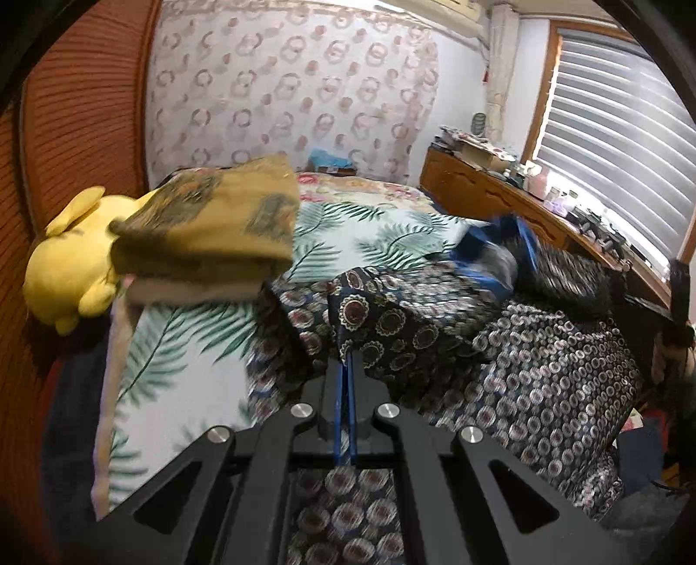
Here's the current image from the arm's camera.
Tell me how far into the scene point (x=413, y=83) sits, measured from the camera.
(A) 17.3 ft
(B) 5.3 ft
(C) 9.6 ft
B
Quick one: point (x=492, y=184) or point (x=542, y=293), which is farther out from the camera?
(A) point (x=492, y=184)
(B) point (x=542, y=293)
A
What's the distance to point (x=148, y=413) from the camera position?
(A) 0.2 ft
(B) 0.4 ft
B
How far does the camera sit from point (x=359, y=201)?
(A) 4.0 ft
(B) 1.9 ft
A
Say the depth of point (x=468, y=91).
(A) 0.6 ft
(B) 5.6 ft
(C) 1.2 ft
(D) 2.7 ft
B
Need depth of point (x=427, y=149) from the camera.
(A) 6.8 ft
(B) 16.0 ft
(C) 10.4 ft
(D) 4.4 ft
A
